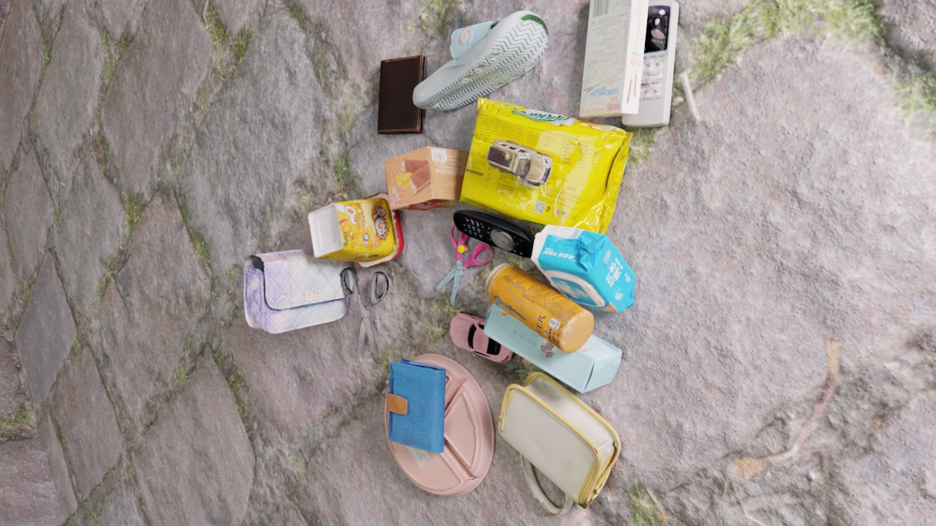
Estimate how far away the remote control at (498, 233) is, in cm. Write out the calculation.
Opposite edges: (453, 215), (532, 245)
Real size parallel to the image plane ≈ 12.2 cm
Apparent size = √((532 − 453)² + (245 − 215)²) = 85 px
Focal length ≈ 670 px
Distance from the camera = focal length × real size / apparent size = 670 × 12.2 / 85 = 96.2 cm
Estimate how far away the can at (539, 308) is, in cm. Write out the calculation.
Opposite edges: (490, 273), (588, 339)
Real size parallel to the image plane ≈ 14.9 cm
Apparent size = √((588 − 490)² + (339 − 273)²) = 118 px
Distance from the camera = focal length × real size / apparent size = 670 × 14.9 / 118 = 84.6 cm
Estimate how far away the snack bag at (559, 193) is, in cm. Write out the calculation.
Opposite edges: (469, 151), (621, 185)
Real size parallel to the image plane ≈ 20.8 cm
Apparent size = √((621 − 469)² + (185 − 151)²) = 156 px
Distance from the camera = focal length × real size / apparent size = 670 × 20.8 / 156 = 89.3 cm
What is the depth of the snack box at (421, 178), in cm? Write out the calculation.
Opposite edges: (384, 168), (465, 168)
Real size parallel to the image plane ≈ 12.1 cm
Apparent size = 465 − 384 = 81 px
Distance from the camera = focal length × real size / apparent size = 670 × 12.1 / 81 = 100.1 cm
